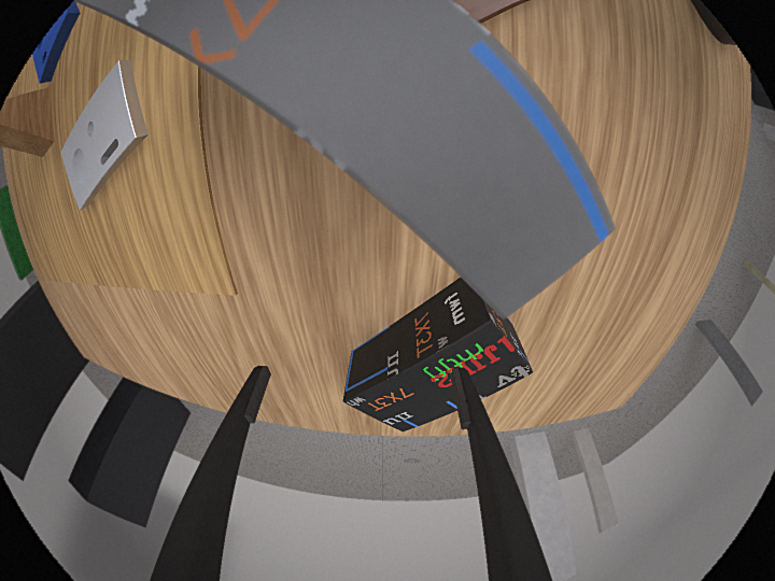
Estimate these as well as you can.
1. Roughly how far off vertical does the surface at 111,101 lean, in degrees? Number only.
90
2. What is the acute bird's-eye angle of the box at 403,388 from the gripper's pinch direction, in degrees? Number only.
43
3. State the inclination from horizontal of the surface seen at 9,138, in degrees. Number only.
59
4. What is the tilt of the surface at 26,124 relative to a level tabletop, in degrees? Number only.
90
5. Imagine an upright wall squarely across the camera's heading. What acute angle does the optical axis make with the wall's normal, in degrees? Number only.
55
